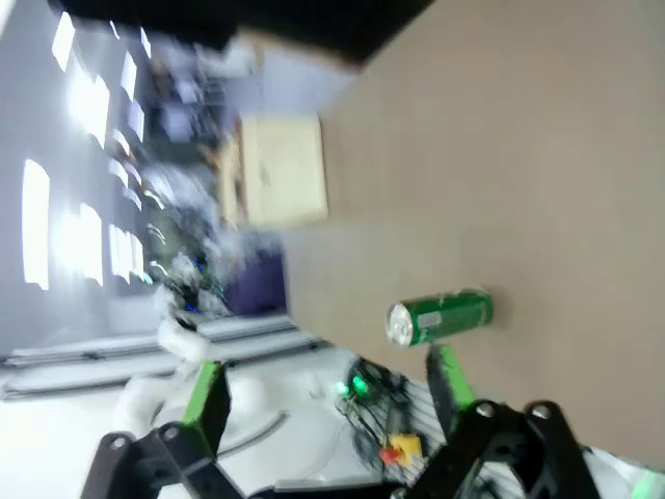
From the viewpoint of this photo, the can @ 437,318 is 0.40m away.
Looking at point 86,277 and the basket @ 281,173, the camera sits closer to the basket @ 281,173.
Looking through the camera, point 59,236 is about 3.17m away.
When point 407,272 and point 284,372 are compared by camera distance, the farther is point 284,372.
